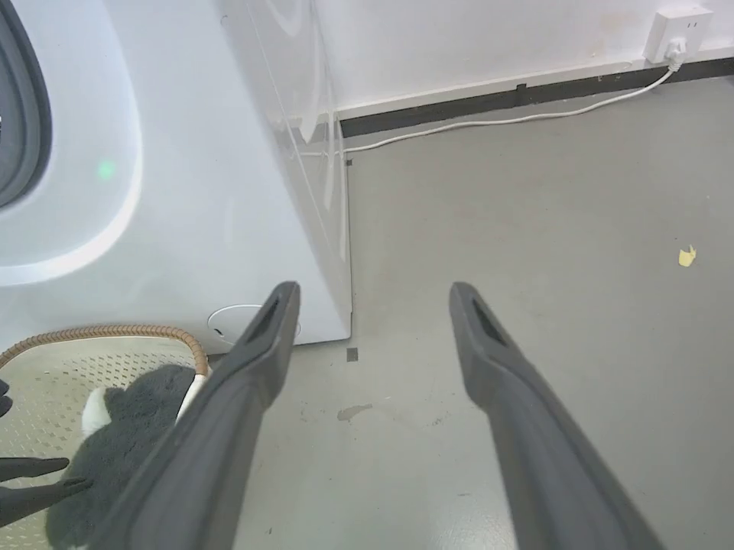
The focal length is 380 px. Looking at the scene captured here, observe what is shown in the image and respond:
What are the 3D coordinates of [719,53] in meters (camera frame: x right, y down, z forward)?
(0.736, -0.463, 0.784)

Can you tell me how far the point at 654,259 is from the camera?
0.566 metres

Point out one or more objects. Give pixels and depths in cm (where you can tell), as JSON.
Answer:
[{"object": "socket", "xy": [676, 30], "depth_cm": 74.1}, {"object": "white cable", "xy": [512, 118]}, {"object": "yellow scrap", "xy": [686, 257], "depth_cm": 56.2}]

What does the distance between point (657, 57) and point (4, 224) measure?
3.615 ft

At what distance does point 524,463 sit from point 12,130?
0.412 metres

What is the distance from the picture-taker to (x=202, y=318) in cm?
45.3

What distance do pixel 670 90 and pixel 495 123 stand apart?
37.4 centimetres

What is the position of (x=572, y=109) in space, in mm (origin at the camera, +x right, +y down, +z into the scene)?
(414, -334, 777)

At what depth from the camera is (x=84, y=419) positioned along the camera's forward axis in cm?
43.2

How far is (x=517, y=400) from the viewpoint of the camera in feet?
0.251

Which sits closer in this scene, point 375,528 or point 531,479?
point 531,479

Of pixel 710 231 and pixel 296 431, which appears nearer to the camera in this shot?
pixel 296 431

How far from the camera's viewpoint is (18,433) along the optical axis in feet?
1.482

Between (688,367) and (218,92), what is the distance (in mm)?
607

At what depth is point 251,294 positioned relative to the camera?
0.429m

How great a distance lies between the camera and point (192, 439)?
69mm

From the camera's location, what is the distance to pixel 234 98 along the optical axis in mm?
270

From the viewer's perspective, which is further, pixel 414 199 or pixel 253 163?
pixel 414 199
